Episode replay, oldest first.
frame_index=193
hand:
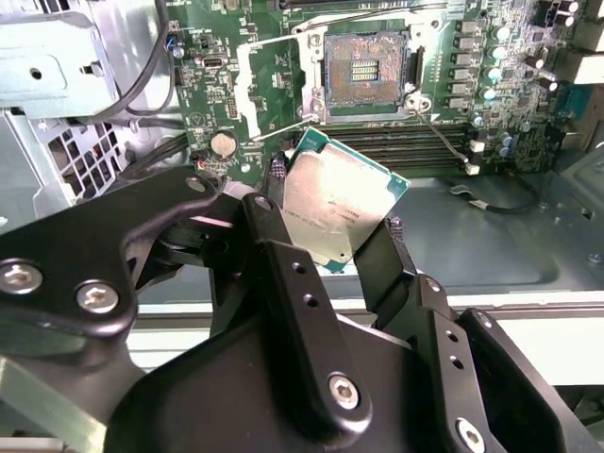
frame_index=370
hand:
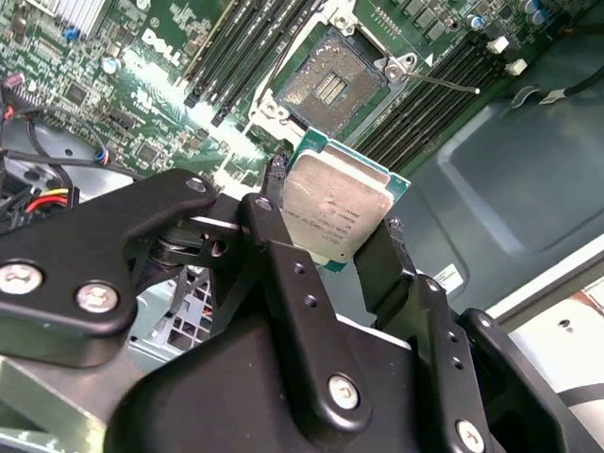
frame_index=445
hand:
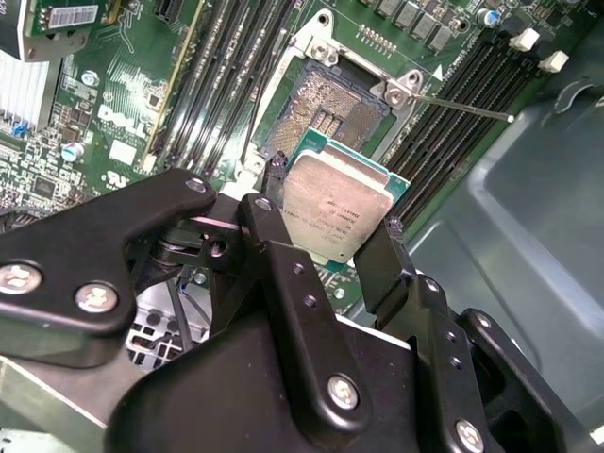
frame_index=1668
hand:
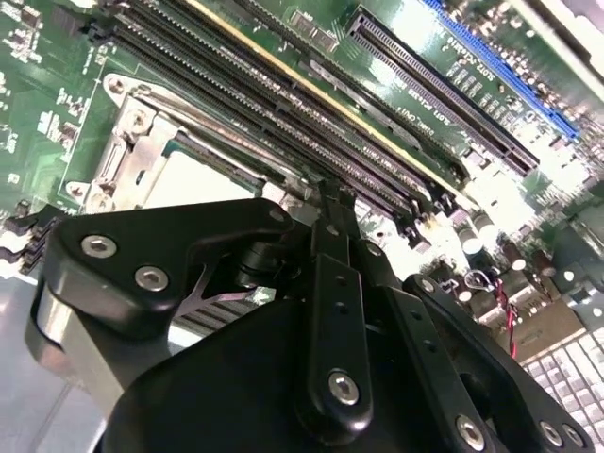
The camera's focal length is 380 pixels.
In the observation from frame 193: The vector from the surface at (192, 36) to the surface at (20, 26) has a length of 10.4 cm.
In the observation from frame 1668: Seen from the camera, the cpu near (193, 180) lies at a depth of 15.3 cm.
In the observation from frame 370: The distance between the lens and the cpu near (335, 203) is 14.7 cm.
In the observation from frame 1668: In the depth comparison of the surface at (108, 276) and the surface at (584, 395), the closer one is the surface at (108, 276).
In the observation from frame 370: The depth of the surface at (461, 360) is 8.9 cm.
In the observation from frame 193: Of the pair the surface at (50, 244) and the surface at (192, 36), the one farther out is the surface at (192, 36).
